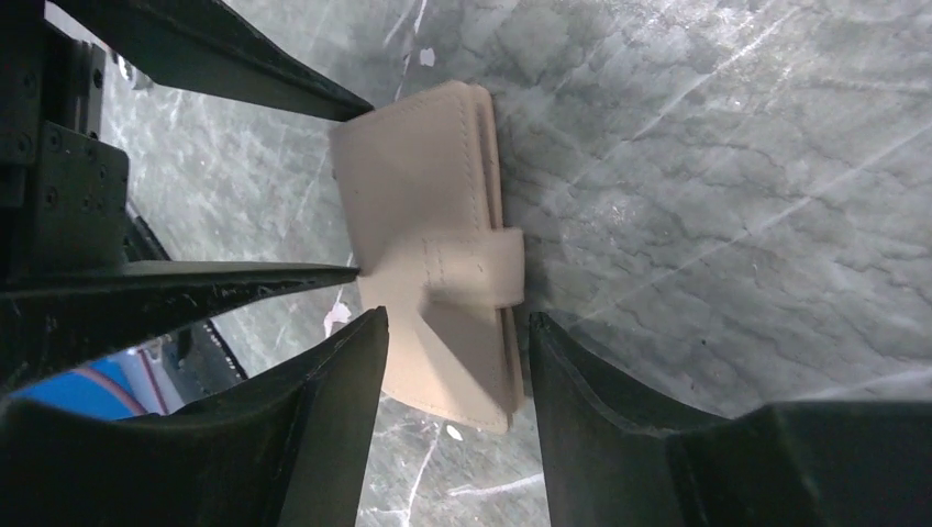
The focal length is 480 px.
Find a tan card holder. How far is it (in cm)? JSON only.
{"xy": [437, 251], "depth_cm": 15.0}
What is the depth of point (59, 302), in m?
0.099
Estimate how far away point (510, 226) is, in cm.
15.3
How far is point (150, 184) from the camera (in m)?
0.377
